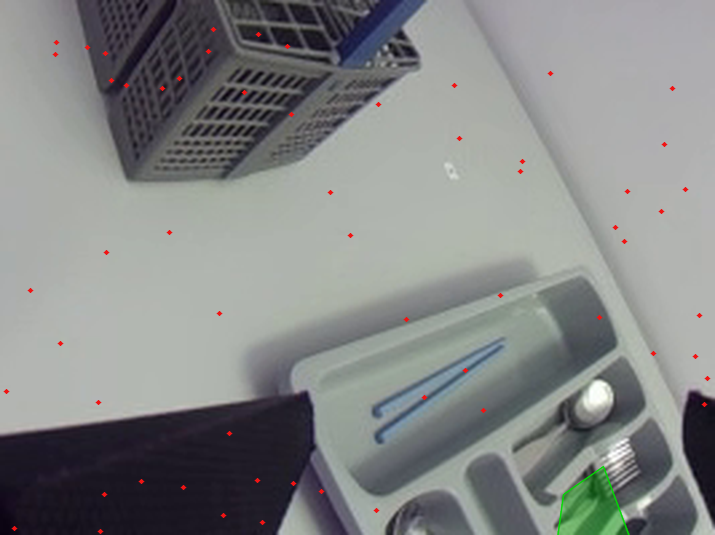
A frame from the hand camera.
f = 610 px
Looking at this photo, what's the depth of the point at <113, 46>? about 325 millimetres
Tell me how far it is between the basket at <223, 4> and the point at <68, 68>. about 134 millimetres
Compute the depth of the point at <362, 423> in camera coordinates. about 361 millimetres
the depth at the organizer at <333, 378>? about 340 millimetres
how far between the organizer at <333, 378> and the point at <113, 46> about 232 millimetres
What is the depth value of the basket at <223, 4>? about 255 millimetres
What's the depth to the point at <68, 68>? about 324 millimetres
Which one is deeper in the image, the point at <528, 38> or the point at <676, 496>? the point at <528, 38>
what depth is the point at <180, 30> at about 279 millimetres
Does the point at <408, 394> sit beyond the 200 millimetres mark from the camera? yes
